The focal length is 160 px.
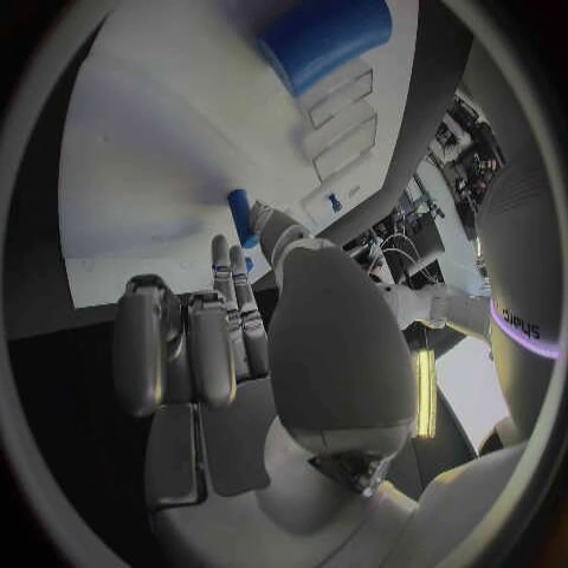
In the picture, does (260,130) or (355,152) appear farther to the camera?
(355,152)

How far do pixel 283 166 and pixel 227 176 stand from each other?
5.3cm

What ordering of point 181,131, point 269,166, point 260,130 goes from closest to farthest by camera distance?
1. point 181,131
2. point 260,130
3. point 269,166

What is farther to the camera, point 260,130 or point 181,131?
point 260,130

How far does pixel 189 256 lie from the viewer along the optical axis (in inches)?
6.80

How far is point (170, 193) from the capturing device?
0.294ft

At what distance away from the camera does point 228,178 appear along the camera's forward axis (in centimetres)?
11.2

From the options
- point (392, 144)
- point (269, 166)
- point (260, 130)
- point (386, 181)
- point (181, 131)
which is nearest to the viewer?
point (181, 131)

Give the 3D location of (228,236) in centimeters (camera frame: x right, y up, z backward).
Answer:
(-6.2, 4.6, -18.3)

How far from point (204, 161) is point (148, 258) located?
0.102 metres

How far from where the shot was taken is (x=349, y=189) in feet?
0.729

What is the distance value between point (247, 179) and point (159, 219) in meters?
0.078

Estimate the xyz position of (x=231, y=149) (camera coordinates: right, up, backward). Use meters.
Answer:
(-0.034, 0.075, -0.093)

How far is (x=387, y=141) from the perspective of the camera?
0.153 meters

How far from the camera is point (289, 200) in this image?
187mm

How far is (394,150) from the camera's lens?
0.181 m

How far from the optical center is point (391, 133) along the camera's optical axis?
0.457ft

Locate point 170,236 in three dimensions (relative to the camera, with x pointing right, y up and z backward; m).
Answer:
(-0.100, 0.035, -0.124)

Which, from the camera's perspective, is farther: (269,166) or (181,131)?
(269,166)

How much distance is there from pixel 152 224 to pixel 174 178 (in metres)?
0.040

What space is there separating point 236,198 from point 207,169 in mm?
30

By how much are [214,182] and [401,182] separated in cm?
45.9

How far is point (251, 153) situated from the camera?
10.4cm
